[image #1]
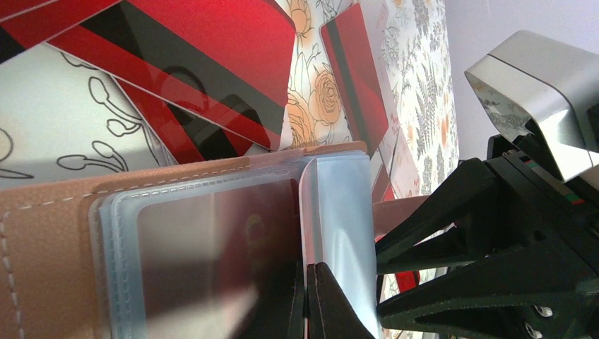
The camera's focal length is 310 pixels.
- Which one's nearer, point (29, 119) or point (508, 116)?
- point (29, 119)
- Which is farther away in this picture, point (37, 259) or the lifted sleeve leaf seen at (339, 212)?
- the lifted sleeve leaf seen at (339, 212)
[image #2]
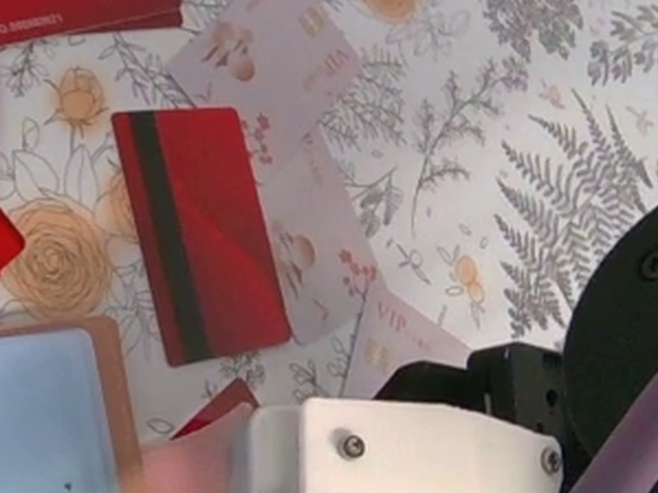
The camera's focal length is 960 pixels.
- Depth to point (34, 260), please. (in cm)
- 27.6 centimetres
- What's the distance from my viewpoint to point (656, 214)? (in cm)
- 16.8 centimetres
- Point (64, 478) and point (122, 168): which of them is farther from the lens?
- point (122, 168)
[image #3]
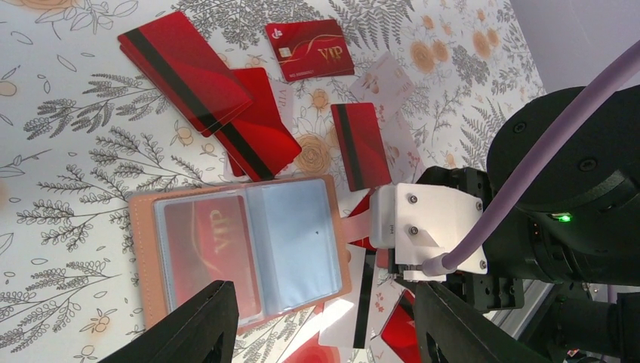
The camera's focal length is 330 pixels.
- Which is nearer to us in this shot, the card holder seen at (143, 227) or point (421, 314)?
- point (421, 314)
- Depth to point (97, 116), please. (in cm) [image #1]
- 6.4 centimetres
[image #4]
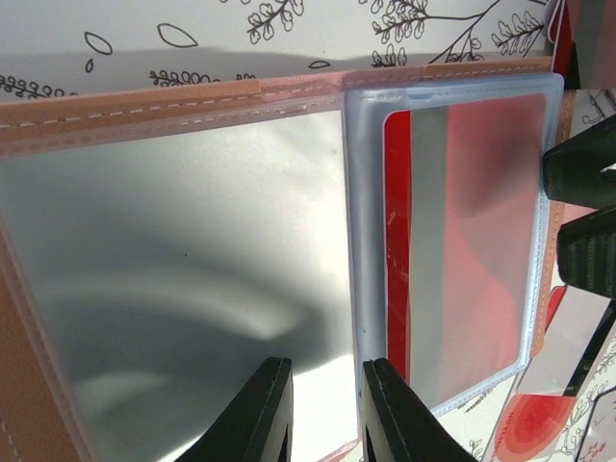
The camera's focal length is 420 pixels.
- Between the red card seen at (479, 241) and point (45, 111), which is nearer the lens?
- point (45, 111)
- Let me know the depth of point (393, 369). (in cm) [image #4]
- 8.2 centimetres
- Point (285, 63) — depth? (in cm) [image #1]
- 12.1 centimetres
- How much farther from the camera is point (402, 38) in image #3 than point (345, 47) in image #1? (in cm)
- 22.0 centimetres
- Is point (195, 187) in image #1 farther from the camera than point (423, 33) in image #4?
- no
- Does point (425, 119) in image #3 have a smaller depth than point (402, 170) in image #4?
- no
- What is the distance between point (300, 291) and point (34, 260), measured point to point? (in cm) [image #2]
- 10.6 centimetres
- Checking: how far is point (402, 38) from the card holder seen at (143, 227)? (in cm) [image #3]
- 34.1 centimetres
